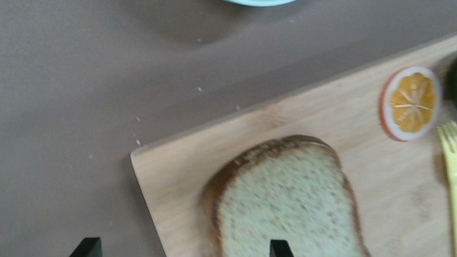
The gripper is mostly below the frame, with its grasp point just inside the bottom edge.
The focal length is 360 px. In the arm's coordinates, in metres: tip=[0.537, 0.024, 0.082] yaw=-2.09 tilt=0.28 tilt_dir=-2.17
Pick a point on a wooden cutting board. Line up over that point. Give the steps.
Wooden cutting board: at (191, 168)
Going straight down, the gripper lands at: (161, 197)
Gap right in the image ≈ 0.021 m
Gap up in the image ≈ 0.018 m
Image right, in the arm's axes = (cos(yaw), sin(yaw)) = (cos(-2.09), sin(-2.09)) = (-0.496, -0.868)
Image up, in the arm's axes = (-sin(yaw), cos(yaw)) = (0.868, -0.496)
Move = gap right × image right + gap up × image up = 0.021 × (-0.496, -0.868) + 0.018 × (0.868, -0.496) = (0.005, -0.027) m
Goal = tip + move = (0.537, 0.024) + (0.005, -0.027) = (0.542, -0.003) m
Length of the move = √(0.005² + (-0.027)²) = 0.027 m
Lined up already (within 0.02 m)? 0.027 ≥ 0.02, so no
